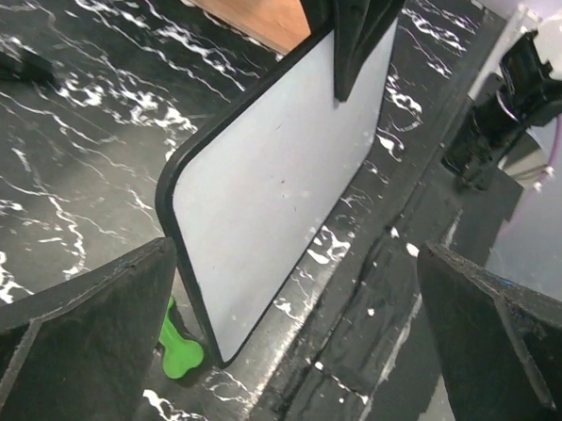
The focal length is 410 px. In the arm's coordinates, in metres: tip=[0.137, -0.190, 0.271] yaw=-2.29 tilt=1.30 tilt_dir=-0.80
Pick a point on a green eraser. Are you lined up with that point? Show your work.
Green eraser: at (183, 355)
Where the gripper would land, going straight down: (236, 304)
Error right in the image ≈ -0.029 m
Error up in the image ≈ -0.029 m
Image right, in the arm's axes = (cos(yaw), sin(yaw)) = (cos(-2.29), sin(-2.29)) = (-0.659, -0.752)
Image up, in the arm's axes = (-sin(yaw), cos(yaw)) = (0.752, -0.659)
Move = error right × image right + error up × image up = -0.029 × (-0.659, -0.752) + (-0.029) × (0.752, -0.659) = (-0.003, 0.041) m
Target = tip + move = (0.137, -0.190) + (-0.003, 0.041) = (0.134, -0.149) m
Distance to move = √((-0.003)² + 0.041²) = 0.041 m
Lined up (within 0.02 m)? 0.041 ≥ 0.02, so no
